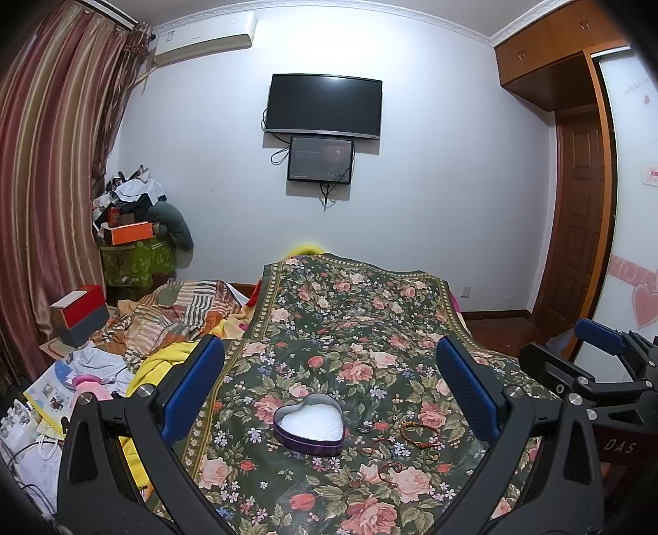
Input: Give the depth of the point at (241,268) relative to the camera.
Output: Approx. 5.7 feet
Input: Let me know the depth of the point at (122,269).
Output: Approx. 4.0 feet
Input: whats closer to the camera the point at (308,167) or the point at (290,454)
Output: The point at (290,454)
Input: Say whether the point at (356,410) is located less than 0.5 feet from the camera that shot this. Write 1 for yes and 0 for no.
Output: 0
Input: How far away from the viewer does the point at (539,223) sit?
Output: Approx. 5.5 feet
